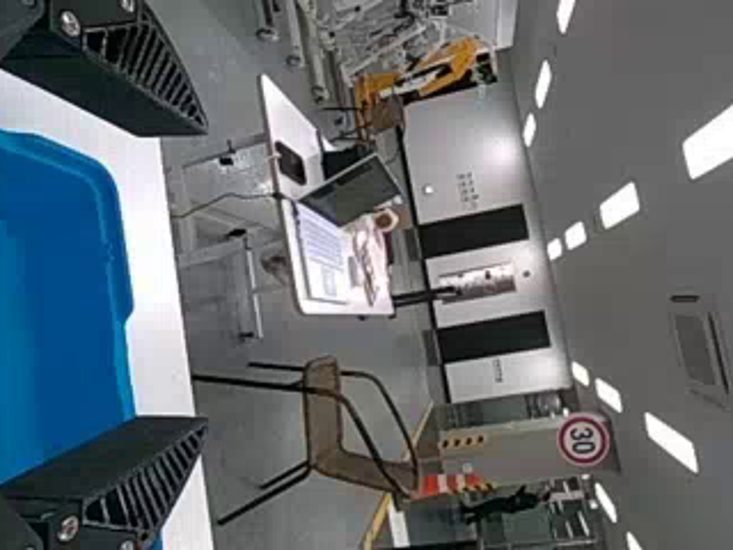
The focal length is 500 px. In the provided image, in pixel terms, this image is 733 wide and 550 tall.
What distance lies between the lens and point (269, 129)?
1184 millimetres

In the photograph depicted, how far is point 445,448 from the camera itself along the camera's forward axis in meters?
7.857

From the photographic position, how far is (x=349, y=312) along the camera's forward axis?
153.0cm

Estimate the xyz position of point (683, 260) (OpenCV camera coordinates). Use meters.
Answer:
(2.535, -0.119, 3.833)

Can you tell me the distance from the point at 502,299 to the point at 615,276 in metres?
3.328

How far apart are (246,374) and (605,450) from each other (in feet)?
11.823

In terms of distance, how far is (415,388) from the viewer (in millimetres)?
7346

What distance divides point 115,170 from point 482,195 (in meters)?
8.709

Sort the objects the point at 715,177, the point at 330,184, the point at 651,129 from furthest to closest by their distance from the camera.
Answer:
the point at 651,129 → the point at 715,177 → the point at 330,184

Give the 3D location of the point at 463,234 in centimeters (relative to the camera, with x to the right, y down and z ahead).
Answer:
(176.3, -72.4, 891.6)

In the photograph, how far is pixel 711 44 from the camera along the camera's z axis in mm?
2886

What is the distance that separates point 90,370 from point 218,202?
2077 millimetres

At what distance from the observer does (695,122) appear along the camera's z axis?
326.3 centimetres

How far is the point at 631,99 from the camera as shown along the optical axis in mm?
4272

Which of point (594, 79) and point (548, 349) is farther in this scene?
point (548, 349)

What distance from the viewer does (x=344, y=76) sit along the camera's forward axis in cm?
557.1

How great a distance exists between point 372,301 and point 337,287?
420 millimetres

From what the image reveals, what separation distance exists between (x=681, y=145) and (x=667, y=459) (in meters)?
3.322

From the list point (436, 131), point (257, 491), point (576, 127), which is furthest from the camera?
point (436, 131)

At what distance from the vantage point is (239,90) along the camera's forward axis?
9.375 feet

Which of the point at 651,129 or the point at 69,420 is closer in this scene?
the point at 69,420

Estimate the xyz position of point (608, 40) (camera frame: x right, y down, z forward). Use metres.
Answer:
(2.280, -2.218, 4.545)

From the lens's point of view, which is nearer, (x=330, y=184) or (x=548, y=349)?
(x=330, y=184)
